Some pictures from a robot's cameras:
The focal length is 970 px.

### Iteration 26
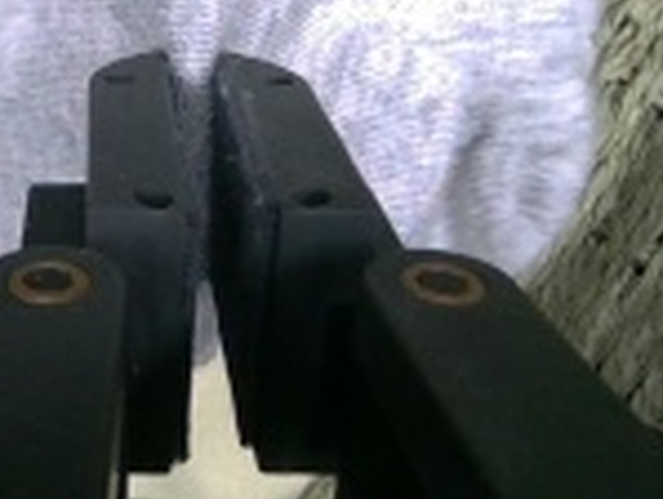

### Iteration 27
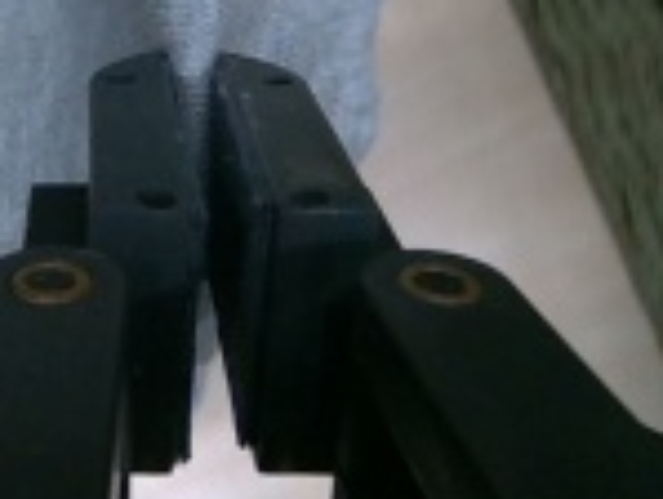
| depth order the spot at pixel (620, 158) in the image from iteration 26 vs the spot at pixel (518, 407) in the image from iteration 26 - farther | spot at pixel (620, 158) in the image from iteration 26 |
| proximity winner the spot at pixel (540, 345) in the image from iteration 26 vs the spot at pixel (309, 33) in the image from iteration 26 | spot at pixel (540, 345) in the image from iteration 26 |
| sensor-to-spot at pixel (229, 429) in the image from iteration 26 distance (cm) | 16.0 |
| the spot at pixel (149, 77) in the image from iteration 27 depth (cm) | 11.2 |
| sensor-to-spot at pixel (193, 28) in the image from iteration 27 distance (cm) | 11.6 |
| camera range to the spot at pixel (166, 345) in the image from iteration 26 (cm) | 8.8 |
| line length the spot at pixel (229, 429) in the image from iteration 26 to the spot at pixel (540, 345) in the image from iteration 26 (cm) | 9.5 |
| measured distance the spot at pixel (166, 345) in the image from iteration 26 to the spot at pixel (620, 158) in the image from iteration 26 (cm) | 11.8 |
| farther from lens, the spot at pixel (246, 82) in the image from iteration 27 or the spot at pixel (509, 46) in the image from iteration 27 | spot at pixel (509, 46) in the image from iteration 27 |
